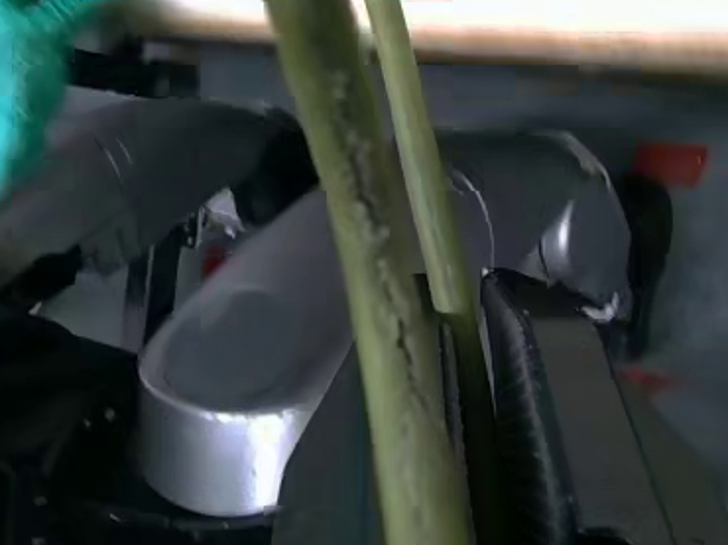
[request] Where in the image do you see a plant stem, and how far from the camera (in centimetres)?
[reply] [353, 262], 7 cm
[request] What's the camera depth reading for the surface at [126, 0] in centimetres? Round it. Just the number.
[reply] 18
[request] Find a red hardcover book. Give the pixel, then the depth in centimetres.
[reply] Red hardcover book not visible.
